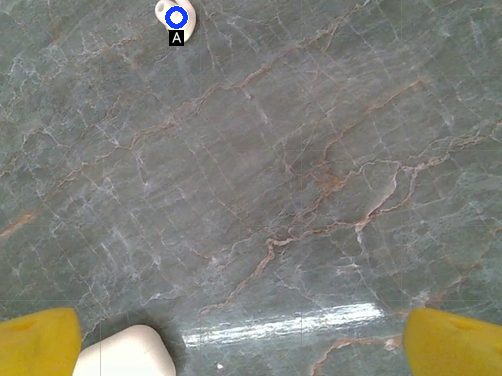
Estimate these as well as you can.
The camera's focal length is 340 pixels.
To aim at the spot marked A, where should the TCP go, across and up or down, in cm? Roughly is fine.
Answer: 3 to the left, 8 up
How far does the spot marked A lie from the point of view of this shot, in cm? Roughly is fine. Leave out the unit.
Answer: 17
